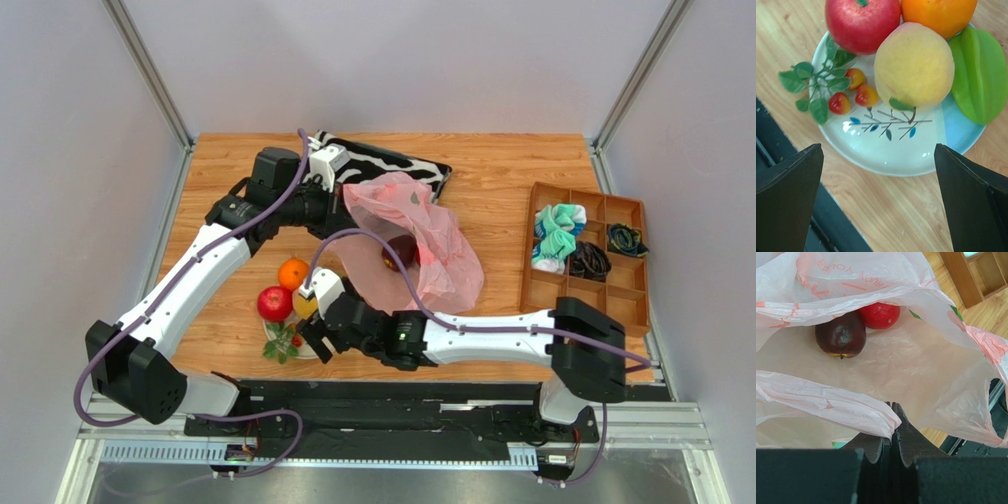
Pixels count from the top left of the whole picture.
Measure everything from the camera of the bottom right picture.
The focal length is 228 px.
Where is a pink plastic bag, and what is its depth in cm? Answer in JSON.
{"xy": [886, 372], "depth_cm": 39.1}
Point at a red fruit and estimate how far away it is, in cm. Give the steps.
Pixel: (879, 315)
Edge pixels: (860, 315), (899, 315)
Apparent size = 899 - 860 = 39 px
True size ≈ 6.1 cm
Depth = focal length · true size / apparent size = 228 · 6.1 / 39 = 35.7 cm
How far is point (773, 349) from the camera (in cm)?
33.6
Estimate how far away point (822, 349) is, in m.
0.332
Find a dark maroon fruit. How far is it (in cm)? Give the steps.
Pixel: (840, 334)
Edge pixels: (819, 347), (865, 329)
Apparent size = √((865 - 819)² + (347 - 329)²) = 49 px
True size ≈ 7.2 cm
Depth = focal length · true size / apparent size = 228 · 7.2 / 49 = 33.5 cm
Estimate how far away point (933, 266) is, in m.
0.472
